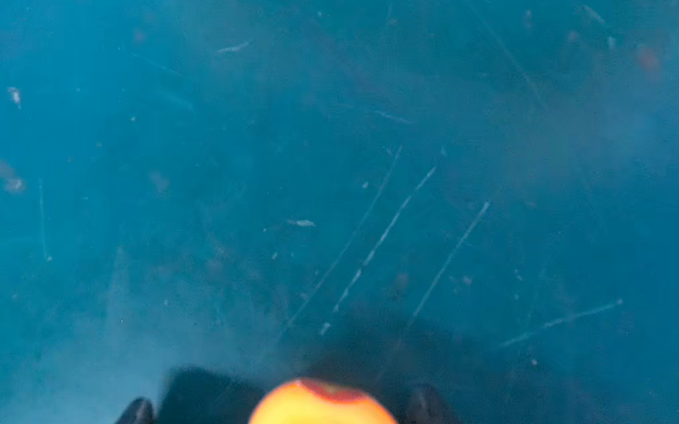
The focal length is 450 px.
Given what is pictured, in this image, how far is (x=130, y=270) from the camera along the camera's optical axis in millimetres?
109

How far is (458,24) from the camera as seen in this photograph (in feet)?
0.430

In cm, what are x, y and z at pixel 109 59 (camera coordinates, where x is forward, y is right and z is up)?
(12.3, -6.9, 4.3)

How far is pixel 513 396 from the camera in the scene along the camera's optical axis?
108mm

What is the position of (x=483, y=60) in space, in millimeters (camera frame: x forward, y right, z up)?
(129, 38, 40)

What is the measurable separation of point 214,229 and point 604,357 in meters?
0.092

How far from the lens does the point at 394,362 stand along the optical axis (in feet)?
0.355

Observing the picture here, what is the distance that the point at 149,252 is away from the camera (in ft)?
0.362

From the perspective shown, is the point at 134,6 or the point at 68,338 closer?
the point at 68,338

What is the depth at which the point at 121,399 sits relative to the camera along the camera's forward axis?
10.2cm

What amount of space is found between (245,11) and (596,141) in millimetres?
101

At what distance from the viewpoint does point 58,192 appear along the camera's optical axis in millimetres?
112

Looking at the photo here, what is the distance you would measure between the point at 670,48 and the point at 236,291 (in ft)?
0.425

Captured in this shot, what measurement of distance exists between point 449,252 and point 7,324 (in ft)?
0.360

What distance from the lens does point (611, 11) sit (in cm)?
13.4

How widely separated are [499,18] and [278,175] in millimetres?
76

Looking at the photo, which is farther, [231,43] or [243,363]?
[231,43]

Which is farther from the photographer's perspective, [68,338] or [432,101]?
[432,101]

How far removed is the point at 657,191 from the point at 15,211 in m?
0.163

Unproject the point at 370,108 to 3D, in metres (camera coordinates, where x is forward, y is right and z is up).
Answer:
(0.123, 0.008, 0.027)

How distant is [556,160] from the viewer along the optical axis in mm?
122
